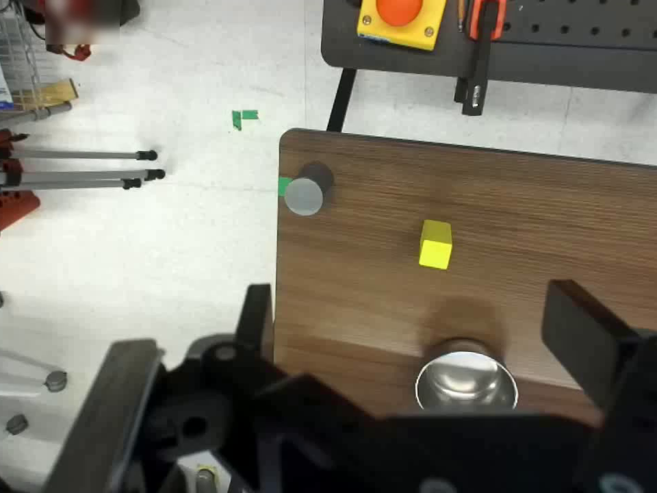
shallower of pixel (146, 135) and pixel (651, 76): Pixel (651, 76)
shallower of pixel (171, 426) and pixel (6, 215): Pixel (171, 426)
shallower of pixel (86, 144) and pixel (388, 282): Pixel (388, 282)
